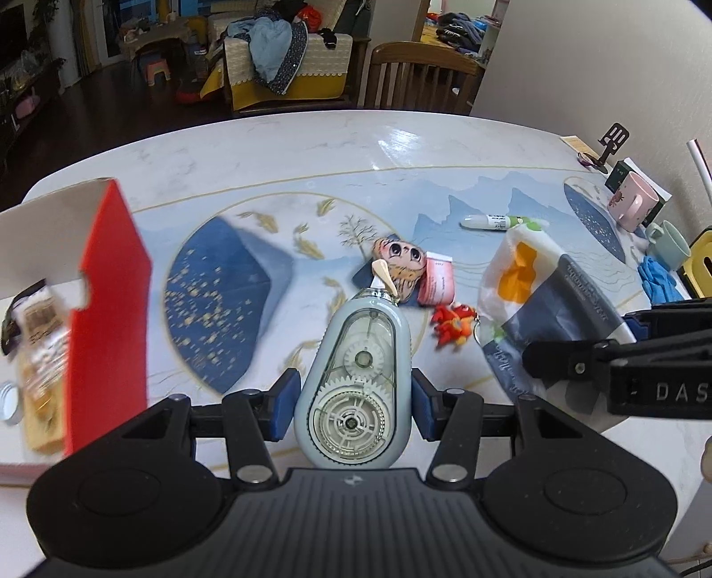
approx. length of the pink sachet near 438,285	47 mm
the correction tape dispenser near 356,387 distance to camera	129 mm
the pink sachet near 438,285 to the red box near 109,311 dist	263 mm
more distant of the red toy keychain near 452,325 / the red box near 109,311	The red toy keychain
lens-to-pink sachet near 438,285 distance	288 mm
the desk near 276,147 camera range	419 mm
